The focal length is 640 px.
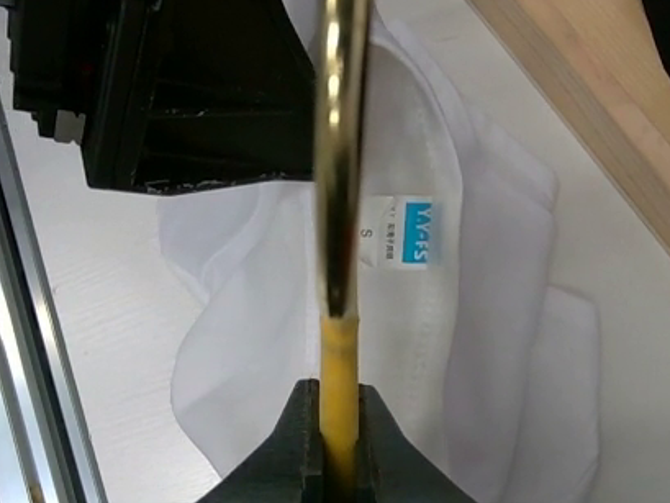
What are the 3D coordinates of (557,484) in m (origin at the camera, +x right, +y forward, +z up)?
(0.142, 0.392, -0.148)

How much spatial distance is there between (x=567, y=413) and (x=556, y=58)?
0.23 meters

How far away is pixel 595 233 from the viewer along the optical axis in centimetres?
42.7

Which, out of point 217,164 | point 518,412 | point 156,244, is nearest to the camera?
point 217,164

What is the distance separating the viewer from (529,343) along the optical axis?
1.352 feet

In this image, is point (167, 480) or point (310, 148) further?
point (167, 480)

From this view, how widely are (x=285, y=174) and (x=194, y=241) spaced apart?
245 millimetres

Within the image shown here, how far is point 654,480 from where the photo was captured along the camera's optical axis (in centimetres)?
38.9

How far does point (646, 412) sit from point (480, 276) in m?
0.14

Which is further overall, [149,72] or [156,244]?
[156,244]

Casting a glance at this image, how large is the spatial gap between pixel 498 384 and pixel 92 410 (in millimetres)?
268

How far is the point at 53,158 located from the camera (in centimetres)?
46.1

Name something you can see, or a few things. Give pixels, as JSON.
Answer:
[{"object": "slim pale yellow hanger", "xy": [341, 110]}]

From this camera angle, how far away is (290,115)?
0.621 feet

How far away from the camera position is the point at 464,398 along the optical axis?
406mm

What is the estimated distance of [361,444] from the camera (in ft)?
0.33

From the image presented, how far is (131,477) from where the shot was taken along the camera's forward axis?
408 millimetres

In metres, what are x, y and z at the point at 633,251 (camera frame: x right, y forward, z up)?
(0.198, 0.423, 0.000)
